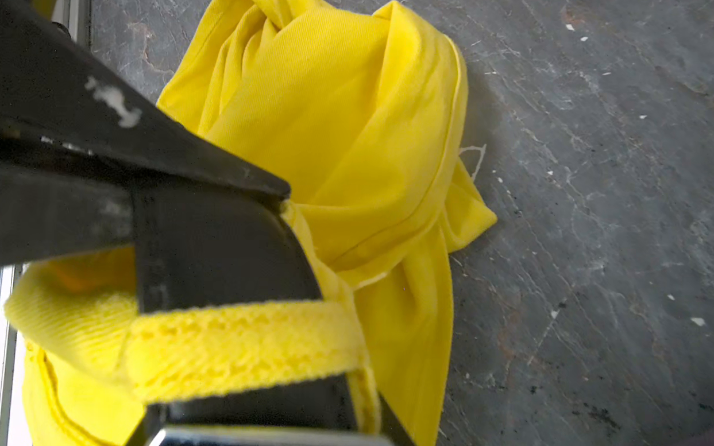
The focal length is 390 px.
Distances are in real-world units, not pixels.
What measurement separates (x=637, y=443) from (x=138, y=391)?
29.8 cm

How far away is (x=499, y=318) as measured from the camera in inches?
11.21

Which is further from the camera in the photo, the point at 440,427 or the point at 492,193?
the point at 492,193

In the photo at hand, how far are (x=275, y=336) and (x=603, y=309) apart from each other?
280 millimetres

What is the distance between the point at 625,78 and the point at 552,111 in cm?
5.9

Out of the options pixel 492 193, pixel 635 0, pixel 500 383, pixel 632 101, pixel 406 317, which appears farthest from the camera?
pixel 635 0

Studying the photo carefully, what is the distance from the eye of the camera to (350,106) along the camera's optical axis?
0.255 meters

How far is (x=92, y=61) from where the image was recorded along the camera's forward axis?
0.192 ft

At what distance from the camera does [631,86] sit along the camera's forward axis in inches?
13.09

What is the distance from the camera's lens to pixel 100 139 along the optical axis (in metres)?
0.061

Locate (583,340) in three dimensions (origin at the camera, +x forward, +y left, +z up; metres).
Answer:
(0.283, -0.135, -0.065)

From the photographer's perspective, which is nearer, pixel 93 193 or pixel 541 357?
pixel 93 193

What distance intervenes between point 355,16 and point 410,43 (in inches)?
1.77

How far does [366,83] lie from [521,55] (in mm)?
156

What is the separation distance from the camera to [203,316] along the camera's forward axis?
6.0 cm

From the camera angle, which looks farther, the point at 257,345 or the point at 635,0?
the point at 635,0

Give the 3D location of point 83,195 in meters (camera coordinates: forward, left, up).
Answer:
(0.061, 0.050, 0.004)

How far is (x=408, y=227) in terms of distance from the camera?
23.3cm

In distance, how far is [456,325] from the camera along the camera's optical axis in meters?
0.283

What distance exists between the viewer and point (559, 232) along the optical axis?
0.301m

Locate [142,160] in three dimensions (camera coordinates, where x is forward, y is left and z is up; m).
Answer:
(0.067, 0.041, 0.011)

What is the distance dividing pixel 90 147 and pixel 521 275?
0.923 ft

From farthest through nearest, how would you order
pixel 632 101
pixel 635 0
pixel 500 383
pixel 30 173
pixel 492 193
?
pixel 635 0
pixel 632 101
pixel 492 193
pixel 500 383
pixel 30 173
